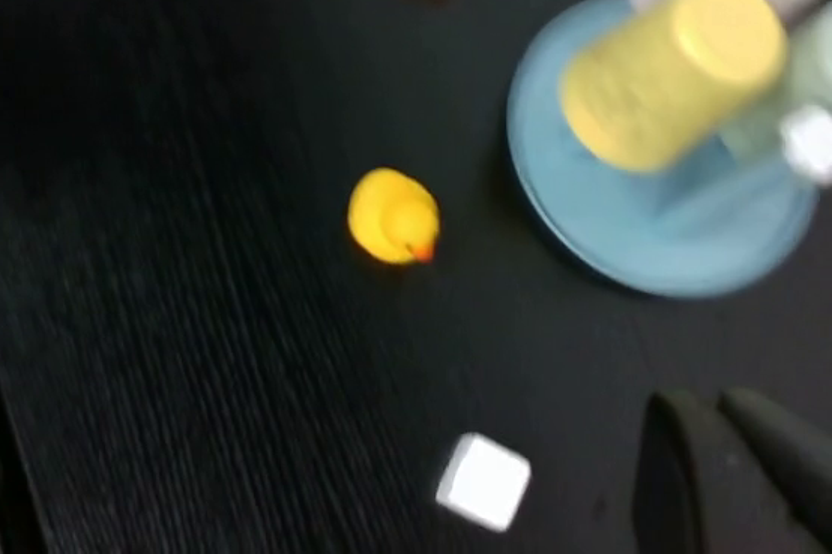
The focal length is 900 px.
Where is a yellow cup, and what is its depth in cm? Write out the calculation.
Location: (657, 84)
Opposite edges: (581, 141), (766, 2)
Span in the image = sqrt((766 - 581)^2 + (141 - 2)^2) = 231 px
Actual span ≈ 11.2 cm
Depth = focal length * actual span / span in the image = 900 * 11.2 / 231 = 43.6 cm
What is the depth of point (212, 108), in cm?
54.0
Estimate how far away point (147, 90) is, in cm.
53.7
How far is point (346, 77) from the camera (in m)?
0.560
